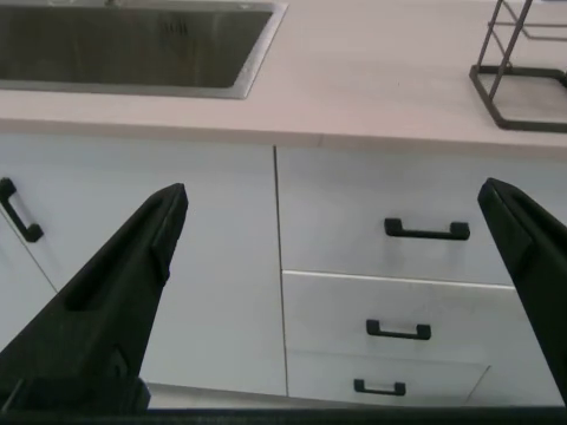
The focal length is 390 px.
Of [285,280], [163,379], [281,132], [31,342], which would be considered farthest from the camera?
[163,379]

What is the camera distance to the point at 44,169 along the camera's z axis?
18.17 inches

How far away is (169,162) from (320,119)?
16.9 cm

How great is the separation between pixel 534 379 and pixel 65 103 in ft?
2.69

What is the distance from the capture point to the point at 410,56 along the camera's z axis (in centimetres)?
53.0

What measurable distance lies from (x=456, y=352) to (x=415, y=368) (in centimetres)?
8.5

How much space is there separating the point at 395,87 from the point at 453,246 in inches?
7.96

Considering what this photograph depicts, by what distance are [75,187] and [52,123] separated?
0.305 feet

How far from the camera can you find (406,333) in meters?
0.57

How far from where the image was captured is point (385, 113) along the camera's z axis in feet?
1.28

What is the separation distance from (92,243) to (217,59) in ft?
1.36

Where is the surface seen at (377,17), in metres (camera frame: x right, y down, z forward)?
(0.169, -0.350, 0.690)

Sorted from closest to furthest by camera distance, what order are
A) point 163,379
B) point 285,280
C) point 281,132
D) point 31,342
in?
point 31,342 < point 281,132 < point 285,280 < point 163,379

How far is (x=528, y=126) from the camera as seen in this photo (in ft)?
1.19

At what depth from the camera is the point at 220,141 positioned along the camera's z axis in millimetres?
386

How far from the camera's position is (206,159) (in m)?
0.42

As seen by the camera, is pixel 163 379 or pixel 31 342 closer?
pixel 31 342

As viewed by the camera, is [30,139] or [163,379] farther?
[163,379]

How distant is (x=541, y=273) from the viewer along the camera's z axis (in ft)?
0.31

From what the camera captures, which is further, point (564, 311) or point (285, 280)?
point (285, 280)

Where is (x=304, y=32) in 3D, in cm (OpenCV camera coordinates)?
(3.3, -28.4, 61.6)

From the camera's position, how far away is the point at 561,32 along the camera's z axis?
631 millimetres

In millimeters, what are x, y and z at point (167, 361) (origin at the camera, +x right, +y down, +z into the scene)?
(-215, 278, 733)
